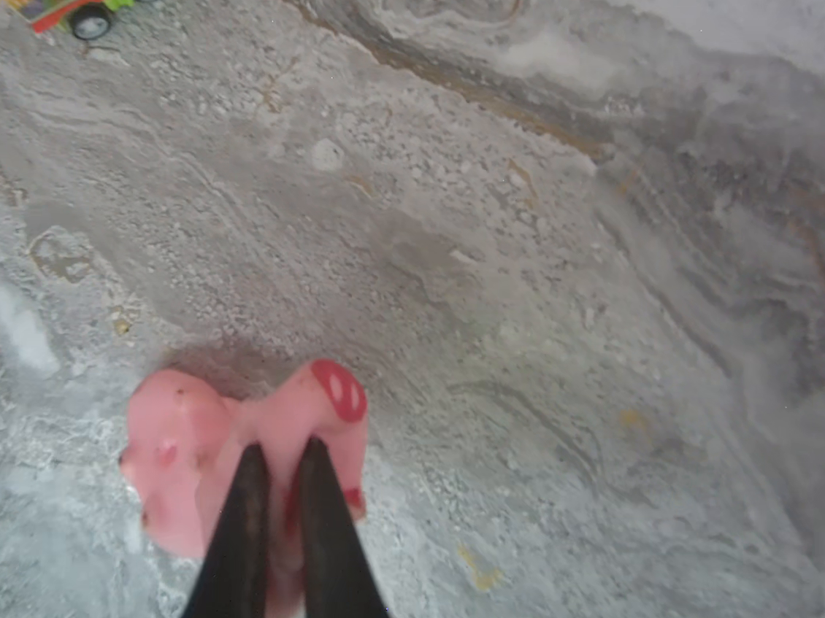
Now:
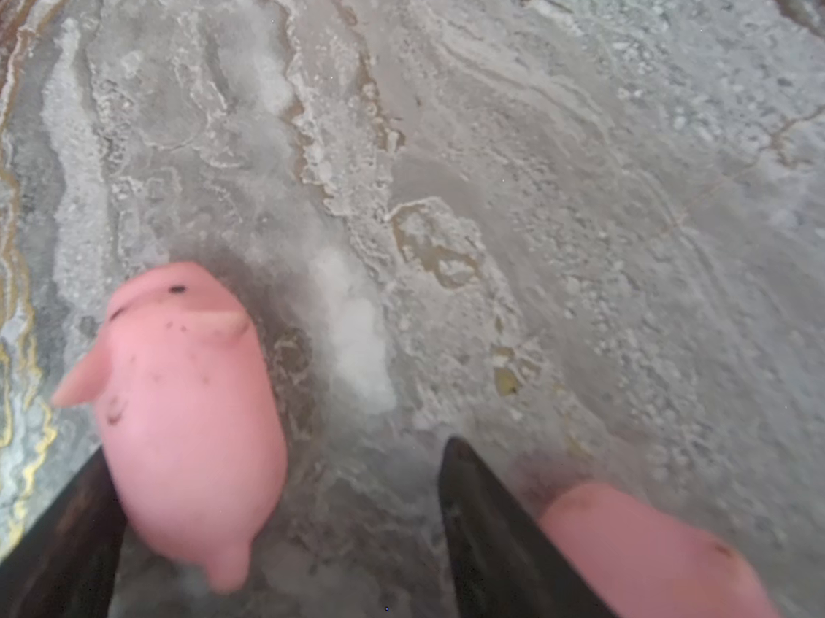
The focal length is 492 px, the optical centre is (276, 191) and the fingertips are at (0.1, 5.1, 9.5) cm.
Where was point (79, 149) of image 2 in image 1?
out of view
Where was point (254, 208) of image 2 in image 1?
out of view
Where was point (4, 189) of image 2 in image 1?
out of view
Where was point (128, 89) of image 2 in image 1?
out of view
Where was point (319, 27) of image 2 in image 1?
out of view
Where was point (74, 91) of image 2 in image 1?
out of view
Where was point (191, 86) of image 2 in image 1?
out of view
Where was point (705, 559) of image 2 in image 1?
[174, 399]
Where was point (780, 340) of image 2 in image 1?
[280, 234]
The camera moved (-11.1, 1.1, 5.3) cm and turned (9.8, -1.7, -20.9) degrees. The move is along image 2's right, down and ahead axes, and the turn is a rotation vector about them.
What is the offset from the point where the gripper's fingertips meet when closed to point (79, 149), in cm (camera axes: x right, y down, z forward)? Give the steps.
Same point in image 1: out of view, so can't triangulate
Estimated depth ≈ 11.9 cm
Right of the camera = (x - centre x) * depth / focal length = (79 - 276) * 11.9 / 492 = -4.8 cm
Down from the camera = (y - centre y) * depth / focal length = (149 - 191) * 11.9 / 492 = -1.0 cm
Offset = (right, down, depth) - fingertips = (-4.8, -1.0, 11.9) - (0.1, 5.1, 9.5) = (-4.9, -6.1, 2.4) cm
Would closing now pinch that exact spot? no
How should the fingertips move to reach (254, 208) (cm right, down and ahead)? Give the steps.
Same point in image 1: out of view, so can't triangulate
Estimated depth ≈ 11.4 cm
Right of the camera = (x - centre x) * depth / focal length = (254 - 276) * 11.4 / 492 = -0.5 cm
Down from the camera = (y - centre y) * depth / focal length = (208 - 191) * 11.4 / 492 = 0.4 cm
Offset = (right, down, depth) - fingertips = (-0.5, 0.4, 11.4) - (0.1, 5.1, 9.5) = (-0.6, -4.7, 1.9) cm
Would closing now pinch that exact spot? no
